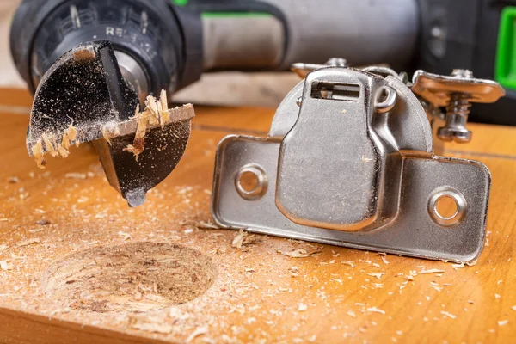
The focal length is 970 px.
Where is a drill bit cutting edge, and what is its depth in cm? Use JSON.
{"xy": [107, 120], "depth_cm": 19.6}
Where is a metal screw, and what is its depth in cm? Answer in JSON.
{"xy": [457, 113], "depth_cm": 23.1}
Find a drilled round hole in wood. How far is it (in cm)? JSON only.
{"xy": [129, 277], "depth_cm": 20.8}
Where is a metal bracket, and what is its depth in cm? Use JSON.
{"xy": [353, 172], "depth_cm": 19.7}
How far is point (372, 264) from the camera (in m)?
0.202
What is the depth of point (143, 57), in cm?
22.9
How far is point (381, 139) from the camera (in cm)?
19.9
